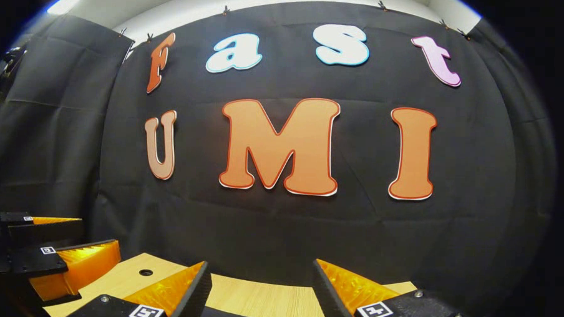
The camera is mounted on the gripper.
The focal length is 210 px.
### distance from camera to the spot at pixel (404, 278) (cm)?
~50.2 centimeters.

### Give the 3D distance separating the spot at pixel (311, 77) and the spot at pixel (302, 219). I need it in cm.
~48.0 centimeters.

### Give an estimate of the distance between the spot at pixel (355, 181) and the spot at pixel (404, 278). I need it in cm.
~48.5 centimeters.

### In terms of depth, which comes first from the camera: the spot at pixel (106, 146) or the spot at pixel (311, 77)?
The spot at pixel (311, 77).

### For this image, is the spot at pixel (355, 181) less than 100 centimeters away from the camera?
Yes.

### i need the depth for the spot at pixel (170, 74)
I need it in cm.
~67.8 centimeters.

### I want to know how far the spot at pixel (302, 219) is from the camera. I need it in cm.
~55.3 centimeters.

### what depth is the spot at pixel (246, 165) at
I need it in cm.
~58.3 centimeters.

